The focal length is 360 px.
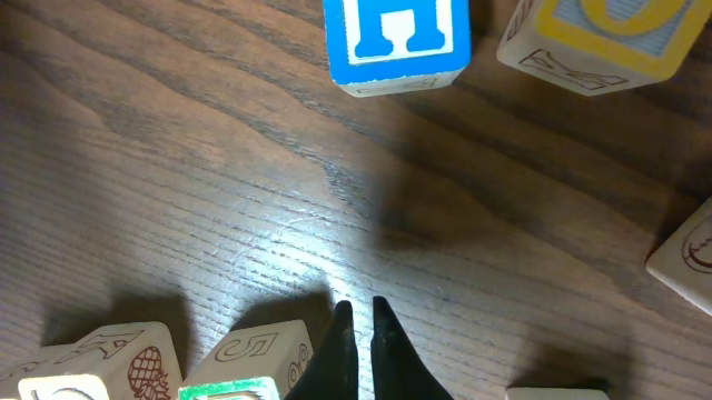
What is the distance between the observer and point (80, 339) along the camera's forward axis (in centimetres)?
12.9

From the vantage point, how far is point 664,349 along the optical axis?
0.356 ft

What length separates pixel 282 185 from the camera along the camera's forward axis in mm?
116

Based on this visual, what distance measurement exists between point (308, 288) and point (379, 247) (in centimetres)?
2.8

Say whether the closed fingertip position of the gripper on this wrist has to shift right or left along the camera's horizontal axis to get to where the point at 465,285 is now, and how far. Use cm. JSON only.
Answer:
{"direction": "right", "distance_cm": 3.6}

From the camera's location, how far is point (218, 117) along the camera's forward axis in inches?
4.56

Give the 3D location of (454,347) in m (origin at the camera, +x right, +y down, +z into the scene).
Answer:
(0.033, 0.049, 0.118)

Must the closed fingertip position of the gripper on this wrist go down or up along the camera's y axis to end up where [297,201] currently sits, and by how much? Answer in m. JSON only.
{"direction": "up", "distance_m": 0.034}

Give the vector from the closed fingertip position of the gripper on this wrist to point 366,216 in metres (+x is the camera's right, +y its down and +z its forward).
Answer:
(0.005, -0.029, 0.020)

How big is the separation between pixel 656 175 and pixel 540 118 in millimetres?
36

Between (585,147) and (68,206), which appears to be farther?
(68,206)

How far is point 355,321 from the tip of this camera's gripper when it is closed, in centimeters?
2.7

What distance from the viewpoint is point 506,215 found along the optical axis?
4.27 inches

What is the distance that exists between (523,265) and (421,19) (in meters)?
0.078

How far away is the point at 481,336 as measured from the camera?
0.116 m

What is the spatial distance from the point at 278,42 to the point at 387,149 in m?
0.046

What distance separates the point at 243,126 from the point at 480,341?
0.103 meters

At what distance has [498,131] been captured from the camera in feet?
0.343

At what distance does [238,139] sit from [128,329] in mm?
81

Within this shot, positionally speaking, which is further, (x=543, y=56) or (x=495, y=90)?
(x=495, y=90)

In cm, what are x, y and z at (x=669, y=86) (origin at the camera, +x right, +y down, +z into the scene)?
(8.5, -3.0, 9.7)

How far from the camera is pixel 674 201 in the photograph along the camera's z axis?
101 mm

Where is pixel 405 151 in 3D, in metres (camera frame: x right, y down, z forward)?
(0.016, -0.014, 0.109)

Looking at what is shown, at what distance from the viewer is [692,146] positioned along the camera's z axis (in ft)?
0.322

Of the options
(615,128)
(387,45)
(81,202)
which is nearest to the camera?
(387,45)

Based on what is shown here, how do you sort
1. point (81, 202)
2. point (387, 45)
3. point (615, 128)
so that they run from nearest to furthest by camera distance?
1. point (387, 45)
2. point (615, 128)
3. point (81, 202)
